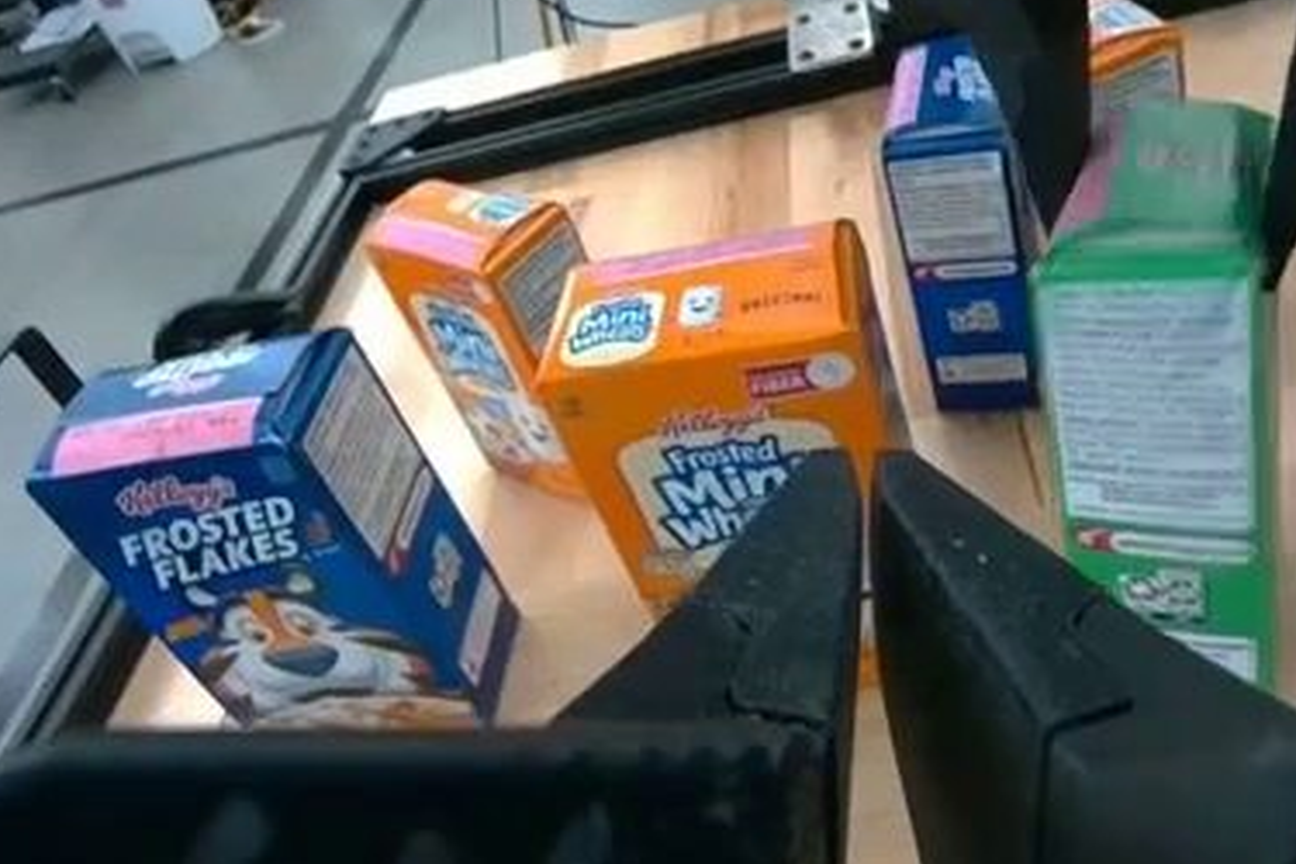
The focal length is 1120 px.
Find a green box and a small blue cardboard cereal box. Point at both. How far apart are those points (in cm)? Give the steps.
Green box: at (1152, 305), depth ≈ 20.7 cm
Small blue cardboard cereal box: at (233, 478), depth ≈ 25.7 cm
Offset in the image plane ≈ 19.8 cm
Depth offset = 25.7 - 20.7 = 5.0 cm
Straight-line distance = √(offset in the image plane² + depth offset²) = √(19.8² + 5.0²) = 20.4 cm
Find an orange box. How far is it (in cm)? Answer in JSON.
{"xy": [468, 250], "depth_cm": 38.1}
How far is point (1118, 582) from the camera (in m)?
0.25
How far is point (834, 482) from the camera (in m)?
0.10
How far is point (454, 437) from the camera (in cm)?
50.2
